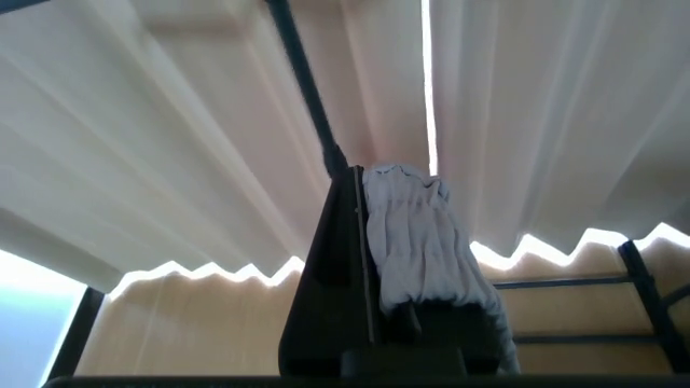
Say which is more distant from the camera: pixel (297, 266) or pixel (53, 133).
pixel (297, 266)
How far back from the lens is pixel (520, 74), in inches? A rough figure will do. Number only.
23
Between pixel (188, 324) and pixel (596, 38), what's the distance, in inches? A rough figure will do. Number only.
56
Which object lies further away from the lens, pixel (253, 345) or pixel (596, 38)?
pixel (253, 345)
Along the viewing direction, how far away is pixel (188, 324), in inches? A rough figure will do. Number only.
51
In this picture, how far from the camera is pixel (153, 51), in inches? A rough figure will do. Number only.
21
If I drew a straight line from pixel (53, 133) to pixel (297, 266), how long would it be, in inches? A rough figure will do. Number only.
33
